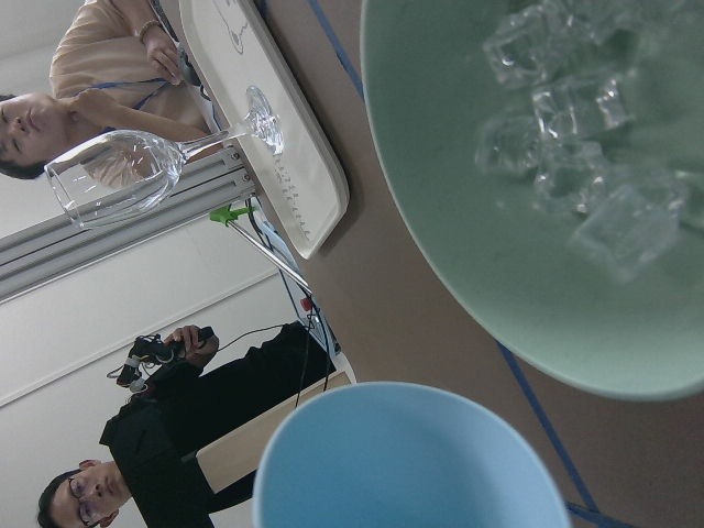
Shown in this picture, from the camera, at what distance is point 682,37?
0.429 ft

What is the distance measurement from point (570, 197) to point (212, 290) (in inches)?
97.46

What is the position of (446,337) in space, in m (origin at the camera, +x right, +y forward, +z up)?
(0.066, 0.359, -0.049)

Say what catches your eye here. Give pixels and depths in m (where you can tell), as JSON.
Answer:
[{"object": "cup", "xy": [407, 473]}, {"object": "ice", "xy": [572, 147], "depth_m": 0.172}]

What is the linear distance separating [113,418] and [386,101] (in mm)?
1188

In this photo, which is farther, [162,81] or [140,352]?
[162,81]

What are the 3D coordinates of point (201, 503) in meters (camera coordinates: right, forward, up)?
(-0.336, 1.137, -0.526)

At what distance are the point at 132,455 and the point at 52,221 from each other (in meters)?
0.71

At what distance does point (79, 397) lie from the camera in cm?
230.5

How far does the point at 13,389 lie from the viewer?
2.25 metres

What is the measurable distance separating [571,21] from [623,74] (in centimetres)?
2.2

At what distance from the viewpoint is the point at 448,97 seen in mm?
184

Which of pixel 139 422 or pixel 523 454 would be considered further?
pixel 139 422

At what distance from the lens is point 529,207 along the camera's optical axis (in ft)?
0.62

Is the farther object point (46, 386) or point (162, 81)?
point (46, 386)

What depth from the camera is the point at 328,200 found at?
446 millimetres

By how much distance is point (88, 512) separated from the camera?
1.49m

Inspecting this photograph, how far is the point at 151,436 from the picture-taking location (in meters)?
1.14
